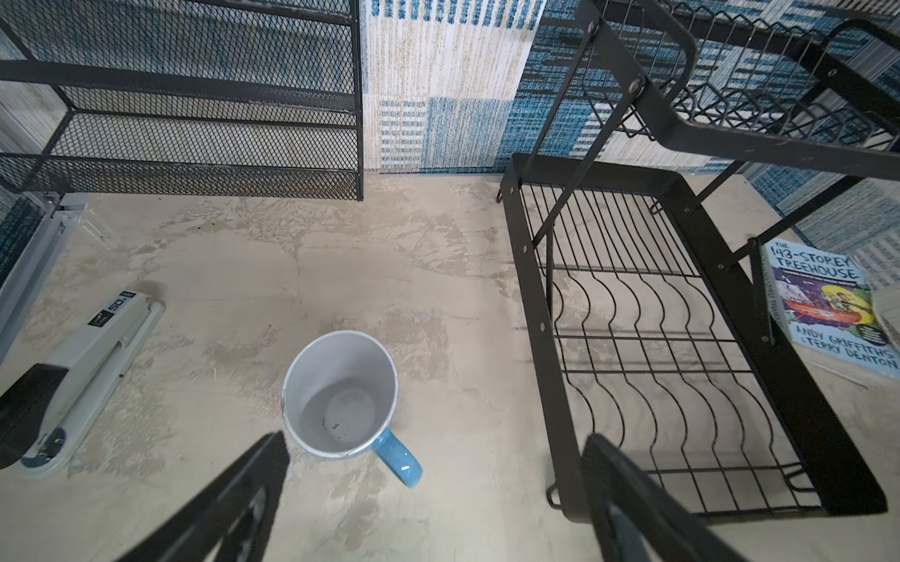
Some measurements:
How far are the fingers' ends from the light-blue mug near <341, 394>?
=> 24.5 cm
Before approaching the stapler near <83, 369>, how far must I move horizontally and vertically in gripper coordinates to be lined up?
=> left: 29.5 cm / down: 9.9 cm
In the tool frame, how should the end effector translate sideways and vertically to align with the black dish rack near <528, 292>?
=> right: 11.3 cm / down: 10.2 cm
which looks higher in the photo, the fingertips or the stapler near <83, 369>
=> the stapler near <83, 369>
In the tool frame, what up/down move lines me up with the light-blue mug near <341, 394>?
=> down: 15.4 cm
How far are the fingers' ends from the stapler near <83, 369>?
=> 34.1 cm
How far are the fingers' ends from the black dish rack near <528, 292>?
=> 30.6 cm
